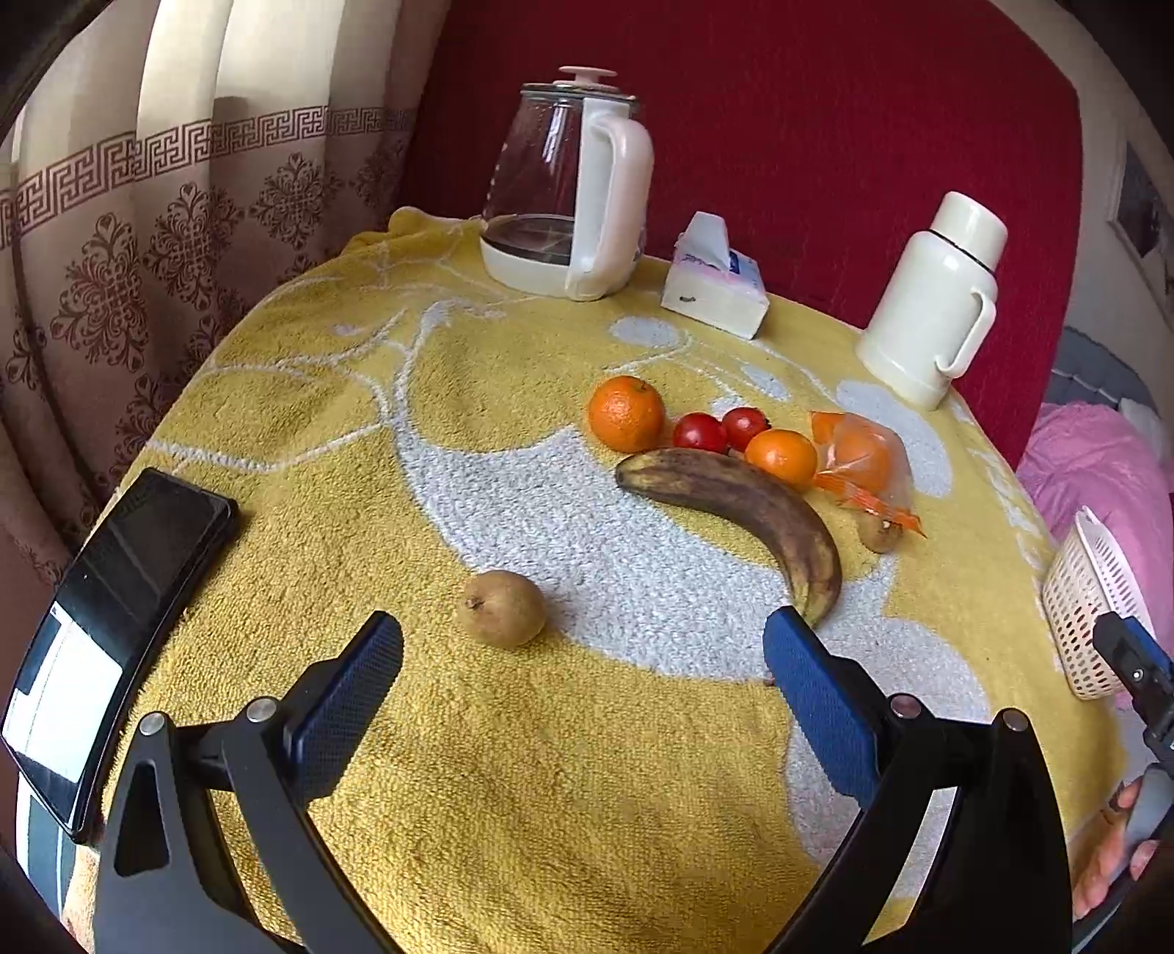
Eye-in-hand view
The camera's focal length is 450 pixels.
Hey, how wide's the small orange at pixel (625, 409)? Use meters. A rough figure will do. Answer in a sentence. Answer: The estimated width of the small orange at pixel (625, 409) is 0.04 meters.
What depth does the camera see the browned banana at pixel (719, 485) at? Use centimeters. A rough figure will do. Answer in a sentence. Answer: The browned banana at pixel (719, 485) sits 20 centimeters from the camera.
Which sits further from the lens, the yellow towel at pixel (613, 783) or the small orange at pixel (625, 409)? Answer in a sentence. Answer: In terms of distance to the camera, between the small orange at pixel (625, 409) and the yellow towel at pixel (613, 783) the larger belongs to the small orange.
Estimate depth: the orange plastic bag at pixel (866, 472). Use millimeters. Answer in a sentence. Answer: The distance between the lens and the orange plastic bag at pixel (866, 472) is 209 millimeters.
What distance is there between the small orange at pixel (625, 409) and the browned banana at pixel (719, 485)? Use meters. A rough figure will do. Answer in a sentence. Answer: The real-world distance between the small orange at pixel (625, 409) and the browned banana at pixel (719, 485) is approximately 0.06 meters.
